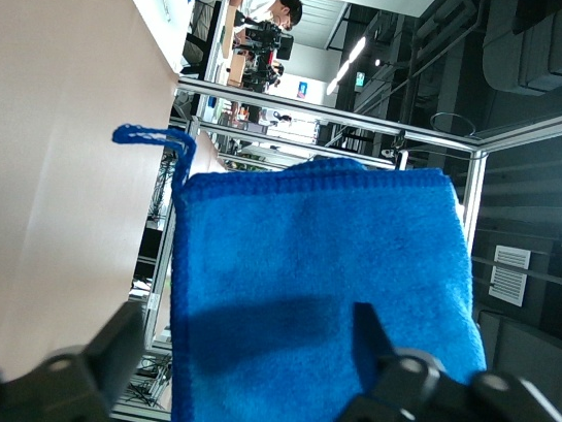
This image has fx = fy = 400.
What lateral correction lines the TCP up with the towel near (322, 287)?
Answer: 28 millimetres right
Am I supposed to move up or down in my camera frame to point at the towel?
Answer: Up
